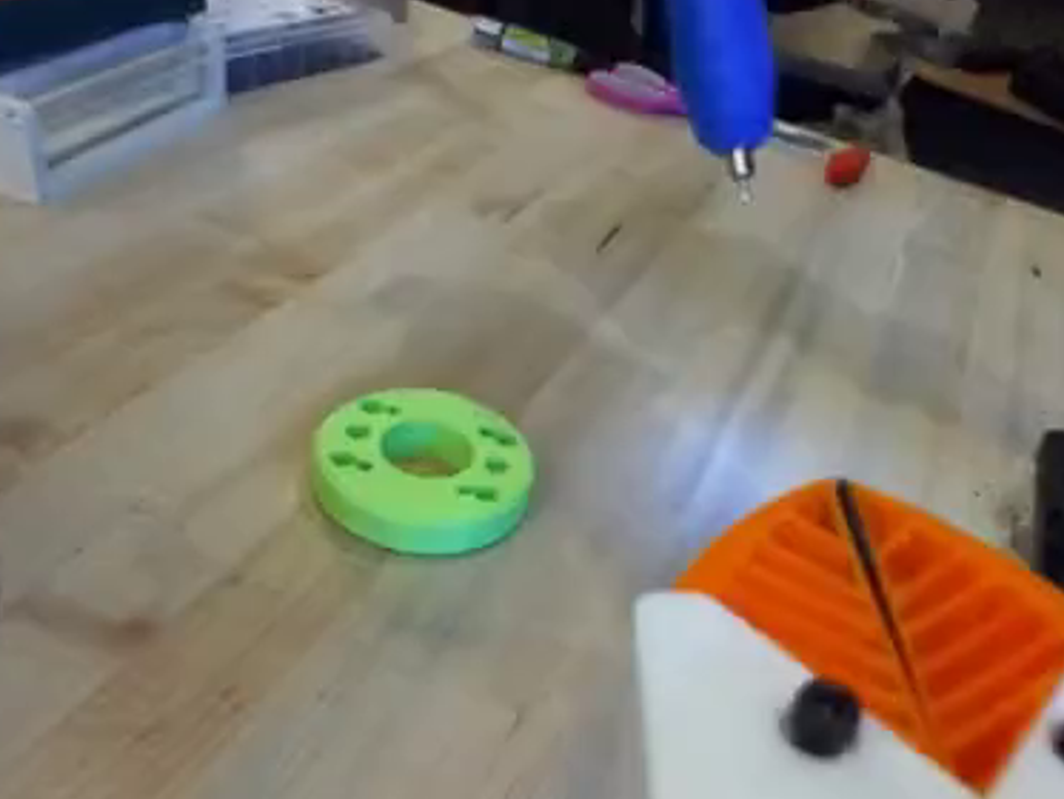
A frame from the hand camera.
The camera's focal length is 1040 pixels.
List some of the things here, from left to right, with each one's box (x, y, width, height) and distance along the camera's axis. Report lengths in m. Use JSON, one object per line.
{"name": "green plastic ring", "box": [314, 388, 219, 168], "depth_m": 0.430}
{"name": "green marker", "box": [471, 17, 131, 57], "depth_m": 0.911}
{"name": "pink scissors", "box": [585, 63, 100, 54], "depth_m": 0.871}

